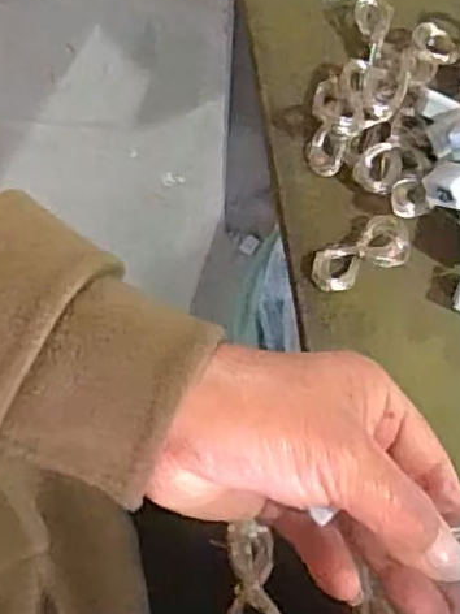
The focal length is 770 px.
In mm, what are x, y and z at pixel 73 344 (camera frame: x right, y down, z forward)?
(-50, 12, 257)

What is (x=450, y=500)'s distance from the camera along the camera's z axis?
0.290 meters

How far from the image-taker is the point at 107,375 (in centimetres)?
25.3

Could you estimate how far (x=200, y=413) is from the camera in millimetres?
254

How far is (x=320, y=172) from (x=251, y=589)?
0.198 metres

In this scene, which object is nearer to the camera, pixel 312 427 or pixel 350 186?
pixel 312 427

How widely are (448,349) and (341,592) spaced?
14.2cm

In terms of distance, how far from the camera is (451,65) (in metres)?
0.399

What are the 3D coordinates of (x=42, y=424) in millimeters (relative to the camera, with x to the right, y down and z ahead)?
(-62, 39, 266)

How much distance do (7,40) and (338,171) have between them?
994 millimetres

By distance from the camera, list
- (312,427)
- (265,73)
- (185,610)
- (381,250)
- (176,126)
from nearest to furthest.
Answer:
(312,427) → (381,250) → (265,73) → (185,610) → (176,126)

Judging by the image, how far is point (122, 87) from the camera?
1.210 metres

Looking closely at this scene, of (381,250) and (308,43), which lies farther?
(308,43)

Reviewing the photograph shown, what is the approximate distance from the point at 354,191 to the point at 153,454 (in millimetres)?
186

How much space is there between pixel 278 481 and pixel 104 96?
1044 mm

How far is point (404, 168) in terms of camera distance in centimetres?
38.4

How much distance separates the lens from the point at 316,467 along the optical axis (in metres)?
0.253

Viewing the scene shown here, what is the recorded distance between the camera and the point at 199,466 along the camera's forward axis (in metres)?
0.260

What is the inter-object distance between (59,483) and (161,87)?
2.941 feet

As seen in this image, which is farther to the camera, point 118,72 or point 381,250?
point 118,72

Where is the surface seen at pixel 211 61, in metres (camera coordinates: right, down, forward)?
(-0.030, -0.392, 1.216)

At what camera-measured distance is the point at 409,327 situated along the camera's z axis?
0.366m

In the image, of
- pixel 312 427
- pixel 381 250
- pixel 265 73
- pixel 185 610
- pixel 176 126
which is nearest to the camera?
pixel 312 427
